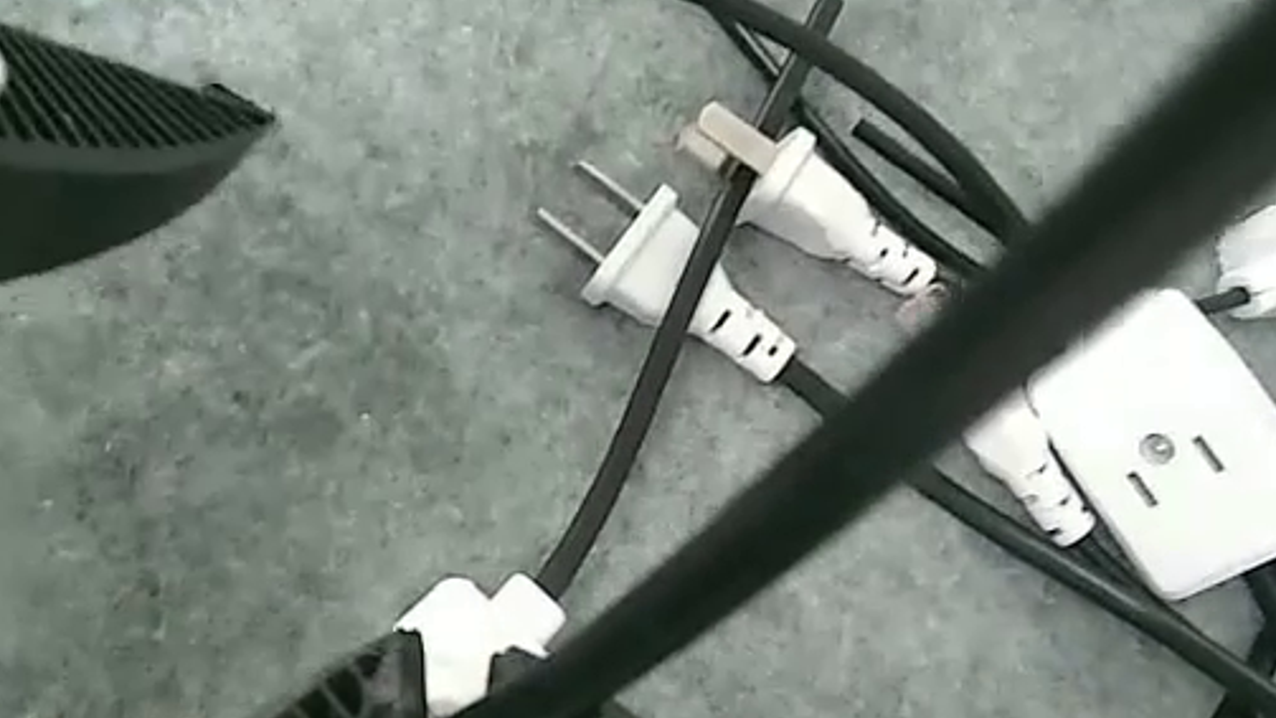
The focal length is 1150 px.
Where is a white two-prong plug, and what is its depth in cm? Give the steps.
Location: (805, 204)
Edges: (708, 105), (880, 285)
Apparent span = sqrt((880 - 708)^2 + (285 - 105)^2) = 249 px
Real span ≈ 4.5 cm
Distance = focal length * real span / apparent span = 1150 * 4.5 / 249 = 20.8 cm
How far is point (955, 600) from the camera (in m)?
0.21
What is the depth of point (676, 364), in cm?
20.8
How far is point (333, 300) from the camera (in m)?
0.20
